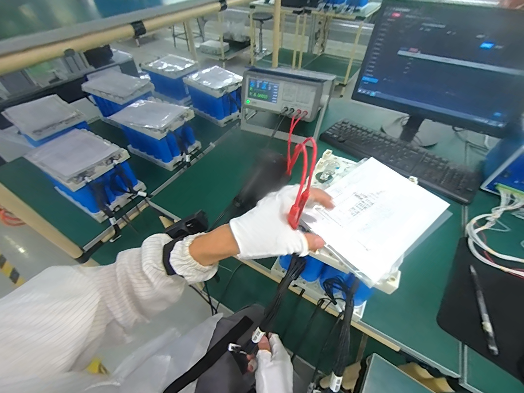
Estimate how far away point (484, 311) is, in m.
0.417
